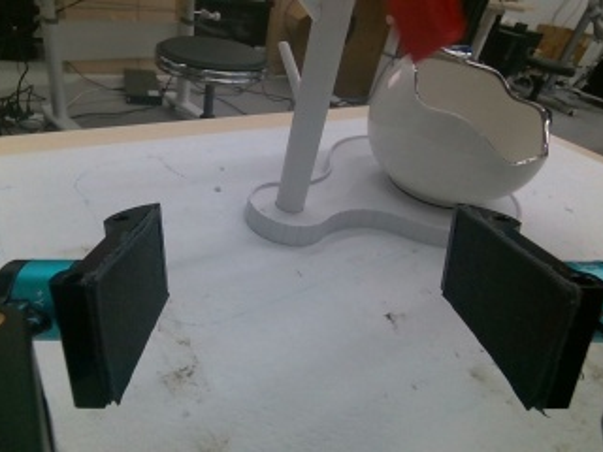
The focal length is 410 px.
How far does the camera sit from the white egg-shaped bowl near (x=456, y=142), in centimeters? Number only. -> 27.3
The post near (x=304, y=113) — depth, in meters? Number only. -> 0.241
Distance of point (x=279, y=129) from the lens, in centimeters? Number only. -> 42.9
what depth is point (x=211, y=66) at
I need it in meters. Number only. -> 1.007
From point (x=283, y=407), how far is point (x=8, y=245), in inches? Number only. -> 6.7
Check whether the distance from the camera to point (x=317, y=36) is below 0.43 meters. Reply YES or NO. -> YES
